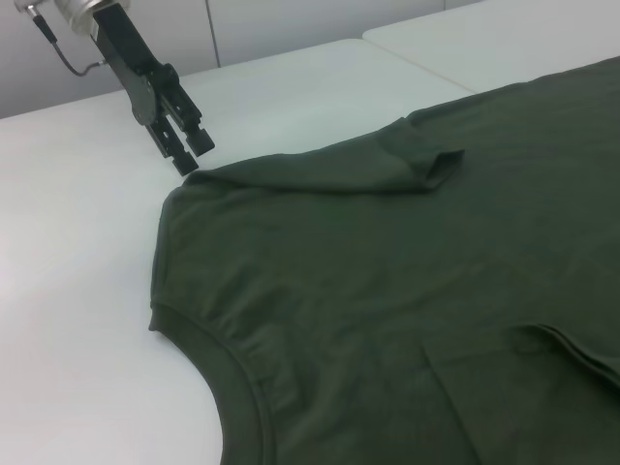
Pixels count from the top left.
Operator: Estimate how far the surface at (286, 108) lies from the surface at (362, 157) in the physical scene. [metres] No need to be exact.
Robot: approx 0.19 metres
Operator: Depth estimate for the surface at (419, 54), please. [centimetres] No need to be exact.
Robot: It's 82 centimetres away.
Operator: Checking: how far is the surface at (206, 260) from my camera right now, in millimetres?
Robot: It's 461 millimetres away.
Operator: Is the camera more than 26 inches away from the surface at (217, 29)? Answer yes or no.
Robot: yes
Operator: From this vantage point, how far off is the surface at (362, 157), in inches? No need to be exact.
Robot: The surface at (362, 157) sits about 22 inches away.
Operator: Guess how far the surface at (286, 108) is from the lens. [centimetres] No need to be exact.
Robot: 71 centimetres, roughly.
